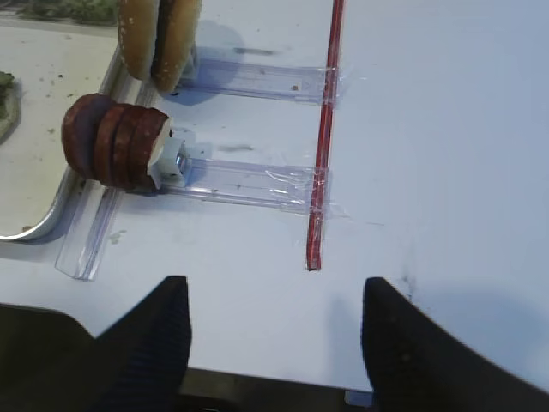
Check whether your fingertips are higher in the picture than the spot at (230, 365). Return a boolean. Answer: true
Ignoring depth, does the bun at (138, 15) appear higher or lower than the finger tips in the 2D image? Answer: higher
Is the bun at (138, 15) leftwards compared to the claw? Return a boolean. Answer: true
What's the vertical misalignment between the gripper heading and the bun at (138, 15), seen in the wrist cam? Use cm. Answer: up 8.1
